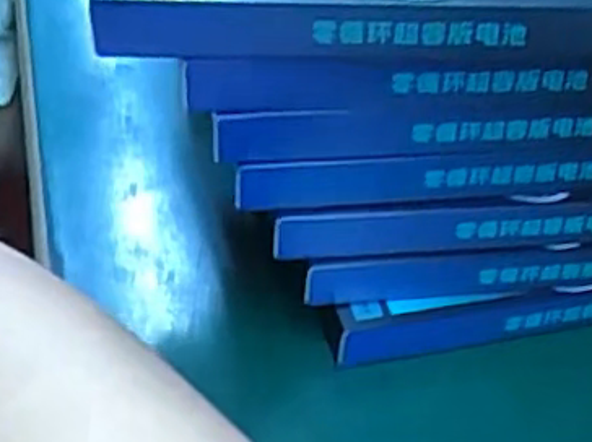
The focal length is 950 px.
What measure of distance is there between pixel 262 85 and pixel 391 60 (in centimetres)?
3.5

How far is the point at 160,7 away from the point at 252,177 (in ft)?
0.189

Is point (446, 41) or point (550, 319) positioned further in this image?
point (550, 319)

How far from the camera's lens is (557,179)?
289mm

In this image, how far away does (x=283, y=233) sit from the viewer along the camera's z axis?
0.931 ft

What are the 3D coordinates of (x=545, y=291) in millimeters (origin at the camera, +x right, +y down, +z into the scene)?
(81, 23, 306)

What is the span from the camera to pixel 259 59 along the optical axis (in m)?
0.250

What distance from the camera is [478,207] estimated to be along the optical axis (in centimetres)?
28.7

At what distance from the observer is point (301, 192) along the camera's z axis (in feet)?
0.914

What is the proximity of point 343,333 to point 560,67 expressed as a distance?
101 millimetres

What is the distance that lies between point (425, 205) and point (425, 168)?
13 millimetres

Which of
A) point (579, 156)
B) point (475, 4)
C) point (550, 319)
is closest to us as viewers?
point (475, 4)

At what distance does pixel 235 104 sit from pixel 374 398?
0.105 m

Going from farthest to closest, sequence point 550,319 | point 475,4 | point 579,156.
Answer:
1. point 550,319
2. point 579,156
3. point 475,4

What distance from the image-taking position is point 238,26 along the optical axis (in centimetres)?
24.3

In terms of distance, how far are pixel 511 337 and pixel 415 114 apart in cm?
9.1

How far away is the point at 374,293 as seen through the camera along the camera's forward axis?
0.300m

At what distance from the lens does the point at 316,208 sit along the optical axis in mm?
282

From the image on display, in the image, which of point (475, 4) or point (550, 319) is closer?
point (475, 4)

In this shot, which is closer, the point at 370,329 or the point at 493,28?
the point at 493,28

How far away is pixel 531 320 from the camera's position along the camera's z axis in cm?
31.2

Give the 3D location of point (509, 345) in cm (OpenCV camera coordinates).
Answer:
(7.1, 4.1, 31.2)

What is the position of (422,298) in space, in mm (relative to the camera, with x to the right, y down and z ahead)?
(40, 25, 302)
